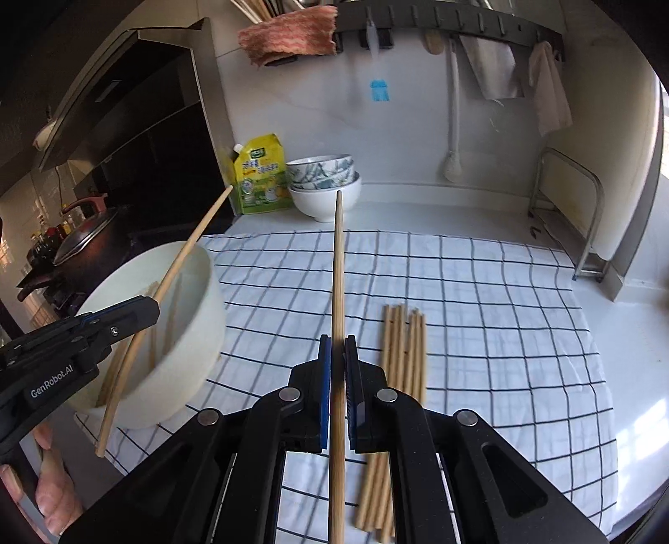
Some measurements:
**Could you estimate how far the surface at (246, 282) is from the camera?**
approximately 371mm

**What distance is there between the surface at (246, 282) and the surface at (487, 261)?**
approximately 354mm

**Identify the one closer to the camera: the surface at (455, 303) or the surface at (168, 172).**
the surface at (455, 303)

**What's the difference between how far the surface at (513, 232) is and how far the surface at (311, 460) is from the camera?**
approximately 211mm

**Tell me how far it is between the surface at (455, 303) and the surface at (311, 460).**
approximately 236mm

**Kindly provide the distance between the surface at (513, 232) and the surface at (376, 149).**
approximately 311mm

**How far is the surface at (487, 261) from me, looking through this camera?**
approximately 319mm

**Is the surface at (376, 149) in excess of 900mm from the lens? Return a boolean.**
false

